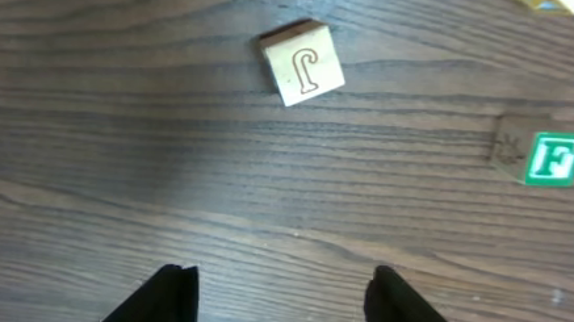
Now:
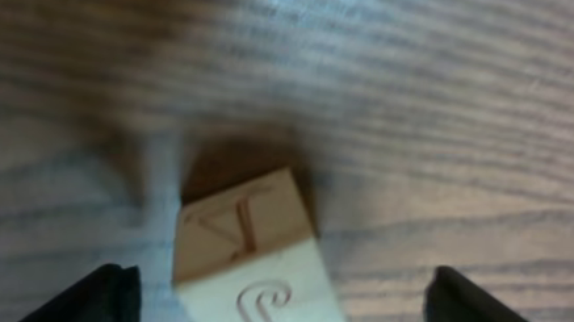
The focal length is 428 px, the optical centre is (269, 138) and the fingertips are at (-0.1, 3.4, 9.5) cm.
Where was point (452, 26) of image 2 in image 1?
out of view
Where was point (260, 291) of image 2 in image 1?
[303, 53]
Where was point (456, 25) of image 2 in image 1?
out of view
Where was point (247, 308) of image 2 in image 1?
[297, 63]
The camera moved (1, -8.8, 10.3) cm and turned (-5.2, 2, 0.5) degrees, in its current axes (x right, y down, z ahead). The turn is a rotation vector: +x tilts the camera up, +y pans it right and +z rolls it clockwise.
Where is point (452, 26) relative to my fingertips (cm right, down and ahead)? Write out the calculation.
In image 1: out of view, so can't triangulate
Depth by eye ~ 10.3 cm
Right of the camera = (x - centre x) * depth / focal length = (452 - 269) * 10.3 / 428 = 4.4 cm
Down from the camera = (y - centre y) * depth / focal length = (26 - 138) * 10.3 / 428 = -2.7 cm
From the fingertips = (right, down, depth) - fingertips = (4.4, -2.7, 10.3) - (-0.1, 3.4, 9.5) = (4.5, -6.1, 0.8) cm
Between the fingers? no
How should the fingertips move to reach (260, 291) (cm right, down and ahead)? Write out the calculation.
In image 1: (303, 53)
Lens distortion: small
Corrected for the turn = (303, 53) rotated by (5.2, -2, -0.5) degrees = (288, 12)
Parallax in y = 12 - 291 = -279 px
Pixels from centre = 12 - 138 = -126 px
Depth = (focal length * move down - pixels from centre * move ahead) / parallax = (428 * (-8.8) - (-126) * 10.3) / (-279) = (-3766.4 - (-1297.8)) / (-279) = -2468.6 / (-279) = 8.8 cm
Right of the camera = (x - centre x) * depth / focal length = (260 - 269) * 8.8 / 428 = -0.2 cm
Down from the camera = (y - centre y) * depth / focal length = (291 - 138) * 8.8 / 428 = 3.1 cm
From the fingertips = (right, down, depth) - fingertips = (-0.2, 3.1, 8.8) - (-0.1, 3.4, 9.5) = (-0.1, -0.3, -0.7) cm
Between the fingers? yes
